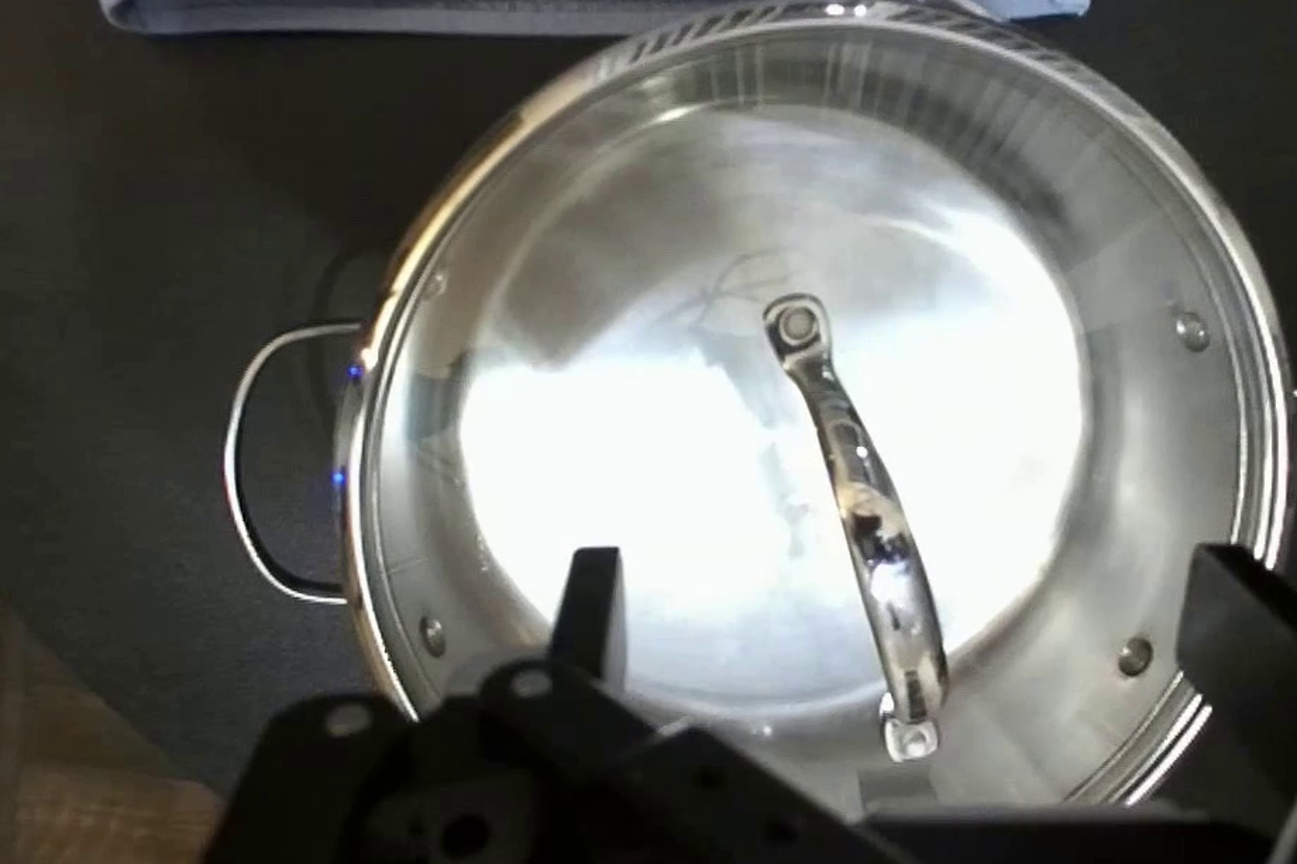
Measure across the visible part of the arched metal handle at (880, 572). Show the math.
Real span ≈ 10.7 cm
Edges: (801, 296), (933, 752)
Apparent span = sqrt((933 - 801)^2 + (752 - 296)^2) = 475 px
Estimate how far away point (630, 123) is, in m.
0.322
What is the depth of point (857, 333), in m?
0.367
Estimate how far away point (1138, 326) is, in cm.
33.3
